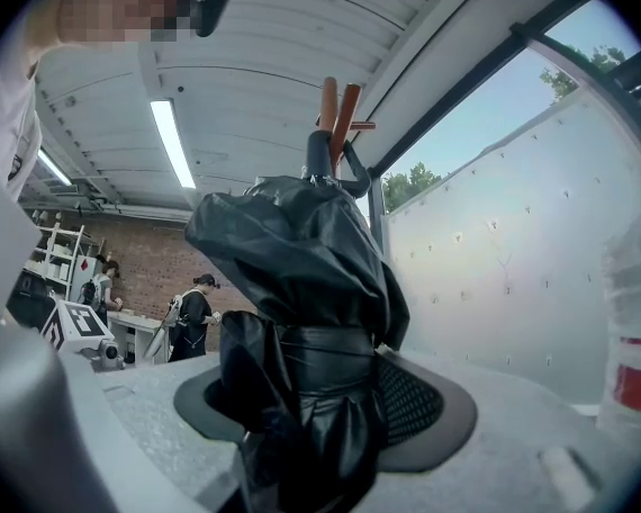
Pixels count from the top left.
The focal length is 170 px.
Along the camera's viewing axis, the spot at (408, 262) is 1100 mm out.
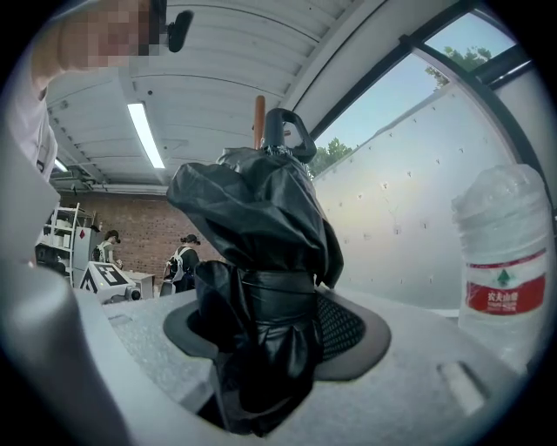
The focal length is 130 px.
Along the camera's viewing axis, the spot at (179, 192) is 72 mm out.
